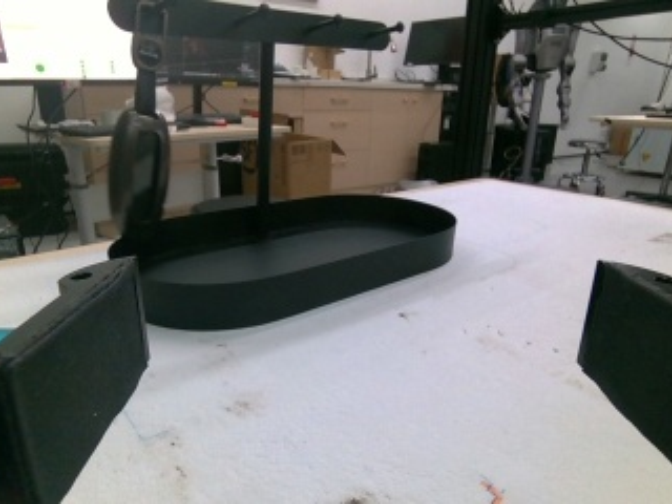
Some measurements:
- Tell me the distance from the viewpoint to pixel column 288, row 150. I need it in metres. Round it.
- 2.2 metres.
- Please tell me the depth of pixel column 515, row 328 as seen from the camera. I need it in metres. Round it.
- 0.3 metres.
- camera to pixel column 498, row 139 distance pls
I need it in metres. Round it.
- 3.7 metres.
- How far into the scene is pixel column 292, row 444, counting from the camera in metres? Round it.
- 0.2 metres.
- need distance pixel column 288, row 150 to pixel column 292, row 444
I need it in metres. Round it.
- 2.1 metres.
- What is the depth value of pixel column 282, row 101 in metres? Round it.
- 2.7 metres.
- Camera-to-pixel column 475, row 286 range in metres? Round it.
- 0.3 metres.
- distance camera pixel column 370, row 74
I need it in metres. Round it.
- 3.3 metres.
